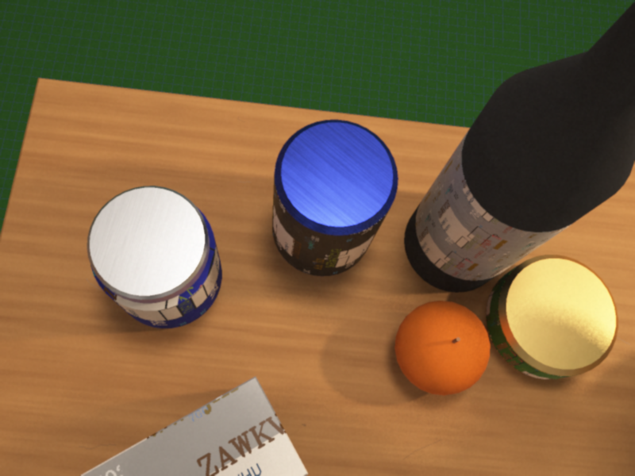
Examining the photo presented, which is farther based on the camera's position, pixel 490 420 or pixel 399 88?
pixel 399 88

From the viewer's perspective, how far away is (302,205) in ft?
1.238

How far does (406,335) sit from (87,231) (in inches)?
9.46

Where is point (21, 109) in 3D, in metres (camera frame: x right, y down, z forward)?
(-0.594, -0.257, 1.316)

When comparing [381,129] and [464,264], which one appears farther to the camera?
[381,129]

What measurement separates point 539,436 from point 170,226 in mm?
292

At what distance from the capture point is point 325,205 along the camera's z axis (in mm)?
378

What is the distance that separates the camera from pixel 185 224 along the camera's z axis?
0.385 metres

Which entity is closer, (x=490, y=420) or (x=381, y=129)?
(x=490, y=420)

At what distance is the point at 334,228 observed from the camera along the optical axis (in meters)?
0.376

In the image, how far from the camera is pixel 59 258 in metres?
0.468

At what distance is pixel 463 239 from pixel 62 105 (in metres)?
0.322

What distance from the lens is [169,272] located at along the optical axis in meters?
0.376

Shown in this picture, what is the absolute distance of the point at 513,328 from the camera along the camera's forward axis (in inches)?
17.45

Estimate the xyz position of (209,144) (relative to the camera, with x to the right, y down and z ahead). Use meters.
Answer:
(-0.082, -0.072, 0.503)

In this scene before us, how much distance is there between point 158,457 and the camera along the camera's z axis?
368 mm

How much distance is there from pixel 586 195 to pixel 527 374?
7.92 inches

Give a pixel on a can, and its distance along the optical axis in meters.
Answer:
(552, 317), 0.448 meters
